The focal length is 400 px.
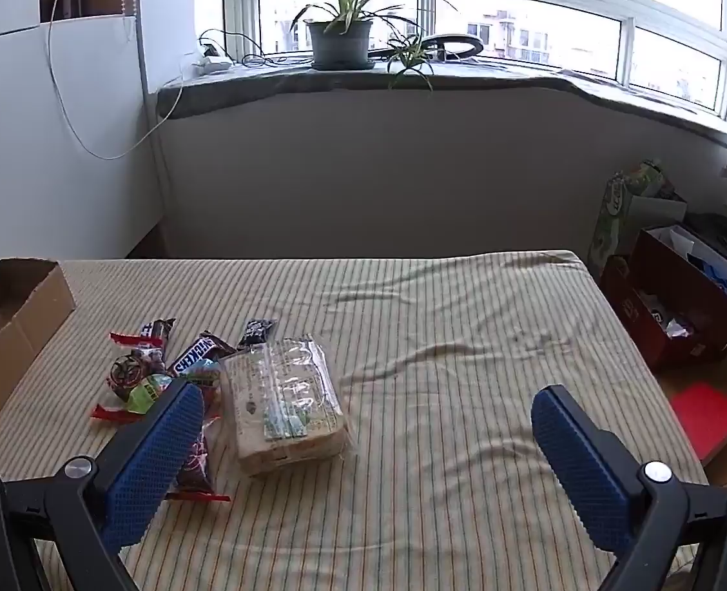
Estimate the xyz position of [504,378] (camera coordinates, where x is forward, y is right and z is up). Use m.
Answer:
(0.337, 0.127, -0.076)

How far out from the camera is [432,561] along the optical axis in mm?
209

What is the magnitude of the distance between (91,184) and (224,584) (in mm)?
724

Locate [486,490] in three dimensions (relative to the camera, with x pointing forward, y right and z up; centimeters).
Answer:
(25.0, 8.7, -14.0)

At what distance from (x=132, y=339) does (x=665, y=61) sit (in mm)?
2085

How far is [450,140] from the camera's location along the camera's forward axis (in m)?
0.772

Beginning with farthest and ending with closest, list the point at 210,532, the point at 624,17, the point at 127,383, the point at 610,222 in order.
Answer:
1. the point at 624,17
2. the point at 610,222
3. the point at 127,383
4. the point at 210,532

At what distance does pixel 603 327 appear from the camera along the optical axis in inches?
14.82

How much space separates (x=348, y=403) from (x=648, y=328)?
670 mm

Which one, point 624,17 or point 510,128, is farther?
point 624,17

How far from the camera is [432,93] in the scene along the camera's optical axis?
2.359 ft

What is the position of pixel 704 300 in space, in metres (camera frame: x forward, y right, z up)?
(0.549, 0.647, -0.022)

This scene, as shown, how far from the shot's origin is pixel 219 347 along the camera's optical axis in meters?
0.352

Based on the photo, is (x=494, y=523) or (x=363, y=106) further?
(x=363, y=106)

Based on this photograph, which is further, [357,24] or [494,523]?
[357,24]

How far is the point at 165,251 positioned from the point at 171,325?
2.283 ft

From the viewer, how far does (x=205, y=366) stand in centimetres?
32.0

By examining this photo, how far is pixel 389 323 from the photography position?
1.326ft

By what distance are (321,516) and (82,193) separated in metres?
0.697

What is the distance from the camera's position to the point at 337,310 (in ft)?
1.375

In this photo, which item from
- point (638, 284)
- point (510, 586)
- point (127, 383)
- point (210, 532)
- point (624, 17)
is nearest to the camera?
point (510, 586)

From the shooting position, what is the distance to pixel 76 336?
0.369 metres

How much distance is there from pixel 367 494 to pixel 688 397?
675mm
